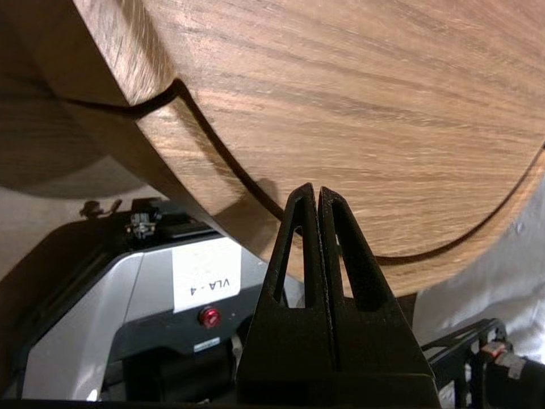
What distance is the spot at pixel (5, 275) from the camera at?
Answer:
627 mm from the camera.
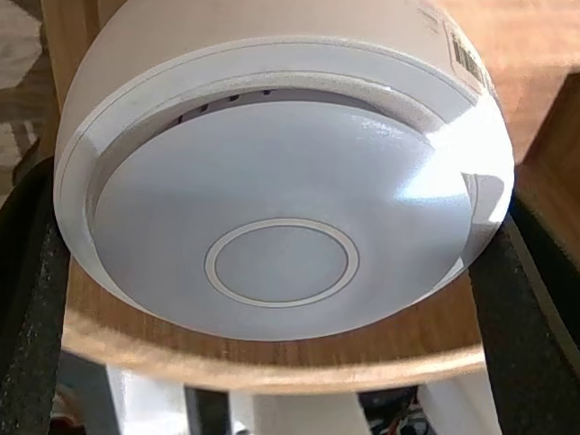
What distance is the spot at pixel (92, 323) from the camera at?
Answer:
242 mm from the camera.
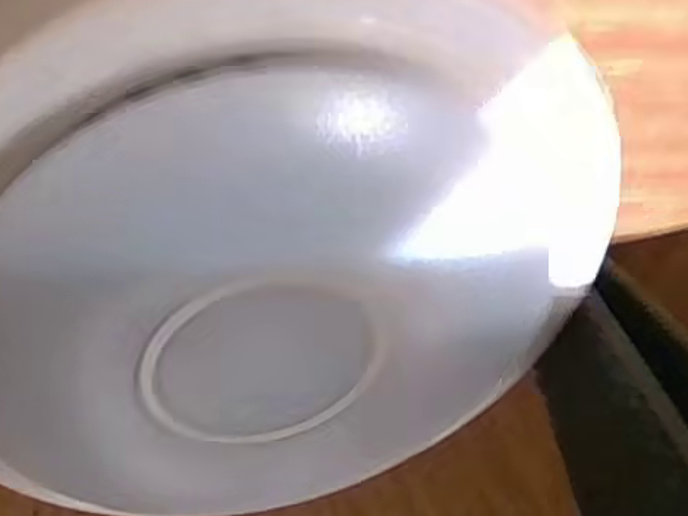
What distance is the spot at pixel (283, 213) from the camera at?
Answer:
90 mm from the camera.
